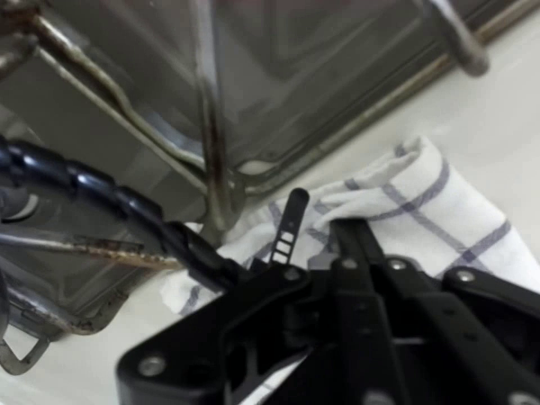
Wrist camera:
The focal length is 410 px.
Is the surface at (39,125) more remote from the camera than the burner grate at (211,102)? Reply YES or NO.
YES
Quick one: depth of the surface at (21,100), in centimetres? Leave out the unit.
19.5
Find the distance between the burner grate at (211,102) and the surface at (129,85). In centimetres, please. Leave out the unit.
6.5
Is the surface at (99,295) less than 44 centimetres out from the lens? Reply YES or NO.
YES
